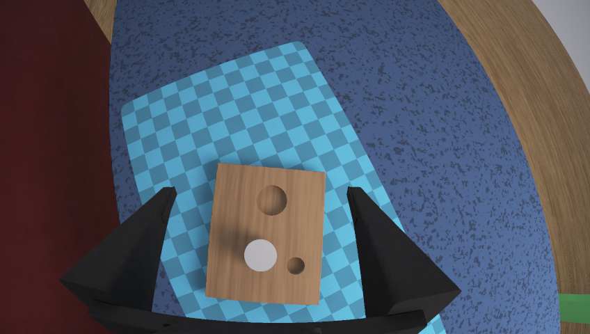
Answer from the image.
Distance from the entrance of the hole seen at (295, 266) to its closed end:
0.008 m
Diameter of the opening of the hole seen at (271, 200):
0.036 m
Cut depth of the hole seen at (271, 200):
0.007 m
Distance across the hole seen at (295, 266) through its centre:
0.020 m
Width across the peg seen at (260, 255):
0.034 m
